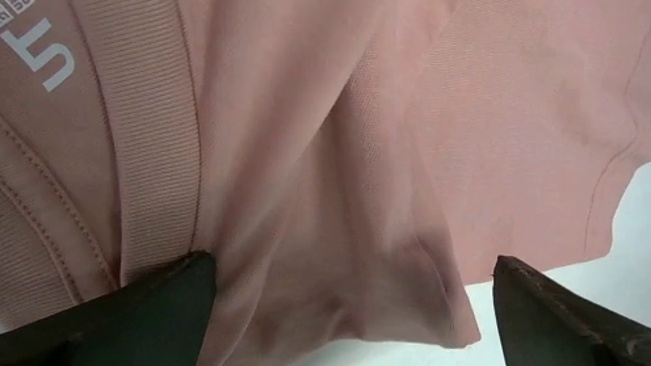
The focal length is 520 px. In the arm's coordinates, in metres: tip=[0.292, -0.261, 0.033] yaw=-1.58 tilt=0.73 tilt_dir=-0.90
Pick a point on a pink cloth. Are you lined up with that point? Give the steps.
Pink cloth: at (357, 93)
Where the gripper would land, going straight down: (314, 240)
Error right in the picture ≈ 0.013 m
Error up in the picture ≈ 0.046 m
Picture right, in the arm's axes = (cos(yaw), sin(yaw)) = (cos(-1.58), sin(-1.58)) = (-0.009, -1.000)
Picture up, in the arm's axes = (-sin(yaw), cos(yaw)) = (1.000, -0.009)
Move = error right * picture right + error up * picture up = 0.013 * (-0.009, -1.000) + 0.046 * (1.000, -0.009) = (0.046, -0.013) m
New position = tip + move = (0.292, -0.261) + (0.046, -0.013) = (0.338, -0.274) m
Distance to move = sqrt(0.046^2 + (-0.013)^2) = 0.048 m
Lined up (within 0.02 m)? 0.048 >= 0.02, so no
